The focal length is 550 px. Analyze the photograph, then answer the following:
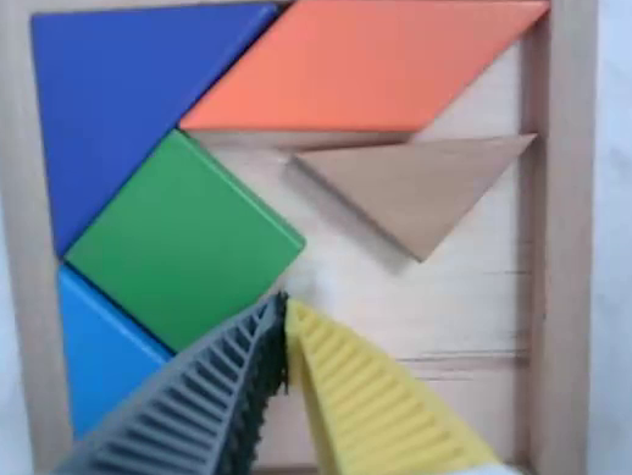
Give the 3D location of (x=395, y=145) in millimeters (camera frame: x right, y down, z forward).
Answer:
(16, -19, 111)

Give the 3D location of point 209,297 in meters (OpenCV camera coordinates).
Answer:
(-0.022, 0.012, 0.115)

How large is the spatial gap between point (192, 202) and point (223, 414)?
1.68 inches

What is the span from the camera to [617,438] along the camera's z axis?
126 mm

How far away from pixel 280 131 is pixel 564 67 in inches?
2.29

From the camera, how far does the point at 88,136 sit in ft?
0.353

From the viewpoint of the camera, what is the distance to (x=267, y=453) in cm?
12.7

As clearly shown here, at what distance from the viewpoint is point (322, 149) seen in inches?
4.48

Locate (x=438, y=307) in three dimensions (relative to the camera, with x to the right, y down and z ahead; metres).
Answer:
(0.027, 0.015, 0.120)

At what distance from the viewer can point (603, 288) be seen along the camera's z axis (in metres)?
0.121

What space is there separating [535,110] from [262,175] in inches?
2.28

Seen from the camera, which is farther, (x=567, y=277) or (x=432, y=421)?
(x=567, y=277)

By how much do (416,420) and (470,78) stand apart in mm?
63

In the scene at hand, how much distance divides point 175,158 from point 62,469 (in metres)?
0.058

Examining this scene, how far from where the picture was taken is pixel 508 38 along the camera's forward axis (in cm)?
10.4

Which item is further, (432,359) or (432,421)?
(432,359)

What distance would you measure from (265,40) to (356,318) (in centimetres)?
6.1

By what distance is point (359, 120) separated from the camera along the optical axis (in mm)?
106

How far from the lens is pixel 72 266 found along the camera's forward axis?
0.381ft

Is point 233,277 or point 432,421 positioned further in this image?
point 233,277

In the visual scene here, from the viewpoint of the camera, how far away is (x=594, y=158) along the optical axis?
4.58 inches
